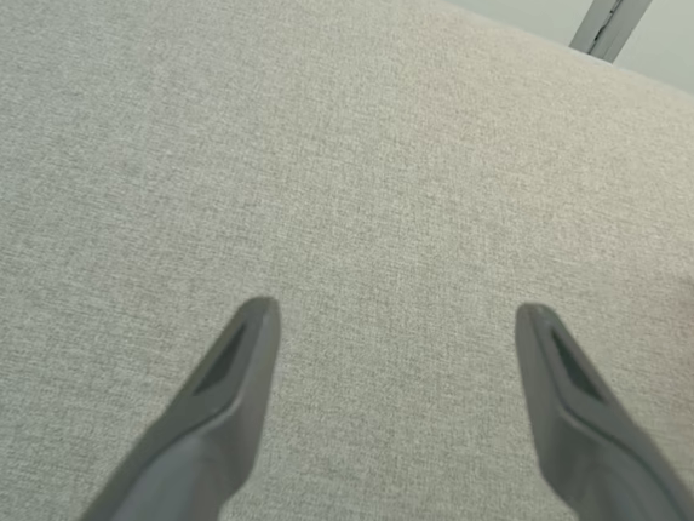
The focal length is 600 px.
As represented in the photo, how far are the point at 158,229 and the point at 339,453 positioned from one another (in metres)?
0.111

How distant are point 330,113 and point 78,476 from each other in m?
0.208

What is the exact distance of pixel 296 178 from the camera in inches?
10.70

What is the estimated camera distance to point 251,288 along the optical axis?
229mm

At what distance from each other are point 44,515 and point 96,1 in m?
0.273

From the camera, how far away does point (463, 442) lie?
0.214 meters

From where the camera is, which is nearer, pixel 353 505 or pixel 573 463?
pixel 573 463

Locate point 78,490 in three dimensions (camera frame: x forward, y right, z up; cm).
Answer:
(17.9, -8.2, -7.0)

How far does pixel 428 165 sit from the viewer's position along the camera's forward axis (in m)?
0.304

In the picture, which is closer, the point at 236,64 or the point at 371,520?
the point at 371,520

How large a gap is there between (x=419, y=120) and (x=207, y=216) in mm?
142

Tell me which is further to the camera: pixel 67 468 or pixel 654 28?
pixel 654 28

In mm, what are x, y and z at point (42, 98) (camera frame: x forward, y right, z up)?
(267, -133, 71)

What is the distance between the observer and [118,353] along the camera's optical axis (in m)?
0.203

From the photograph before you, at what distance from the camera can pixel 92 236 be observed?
22.6cm

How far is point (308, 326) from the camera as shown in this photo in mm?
226

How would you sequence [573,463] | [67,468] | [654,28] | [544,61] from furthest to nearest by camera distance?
[654,28] → [544,61] → [67,468] → [573,463]

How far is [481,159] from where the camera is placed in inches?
12.55

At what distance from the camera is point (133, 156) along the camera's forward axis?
0.257 m

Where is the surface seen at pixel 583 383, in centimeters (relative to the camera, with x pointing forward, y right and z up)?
(8.3, 3.4, -1.8)

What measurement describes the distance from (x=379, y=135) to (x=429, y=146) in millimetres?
27

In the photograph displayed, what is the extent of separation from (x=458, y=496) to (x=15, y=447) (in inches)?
5.71

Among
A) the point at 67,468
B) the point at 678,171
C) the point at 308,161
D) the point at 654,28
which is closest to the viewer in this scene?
the point at 67,468
